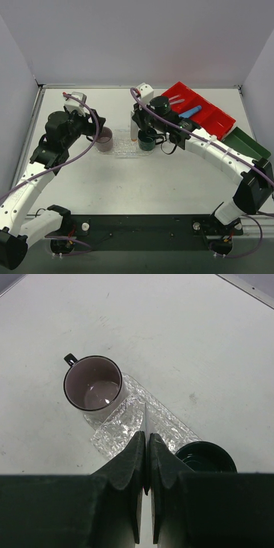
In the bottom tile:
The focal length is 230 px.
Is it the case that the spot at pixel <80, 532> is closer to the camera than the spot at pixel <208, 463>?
Yes
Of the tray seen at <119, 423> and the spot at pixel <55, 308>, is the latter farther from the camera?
Yes
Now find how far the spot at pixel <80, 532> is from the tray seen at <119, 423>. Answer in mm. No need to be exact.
About 374 millimetres
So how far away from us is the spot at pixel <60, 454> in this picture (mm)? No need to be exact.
About 404 millimetres
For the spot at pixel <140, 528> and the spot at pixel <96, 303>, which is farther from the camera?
The spot at pixel <96, 303>
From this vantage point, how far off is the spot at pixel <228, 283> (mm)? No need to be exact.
About 468 millimetres
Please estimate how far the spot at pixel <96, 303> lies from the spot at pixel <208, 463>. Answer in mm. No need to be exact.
About 399 millimetres
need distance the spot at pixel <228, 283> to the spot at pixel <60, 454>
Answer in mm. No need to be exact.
About 488 millimetres
